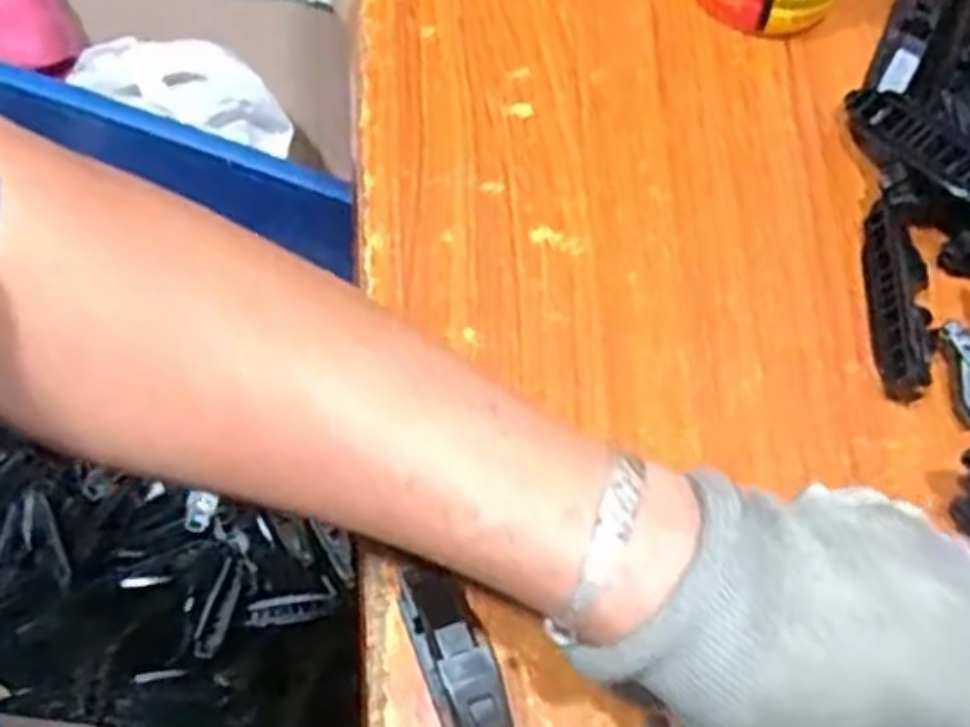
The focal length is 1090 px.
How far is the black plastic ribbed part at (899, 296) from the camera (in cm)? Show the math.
Opposite edges: (885, 193), (909, 403)
True size: about 8.1 cm
Size in pixels = sqrt((909 - 885)^2 + (403 - 193)^2) = 211 px
Depth = focal length * true size / size in pixels = 1090 * 8.1 / 211 = 41.8 cm
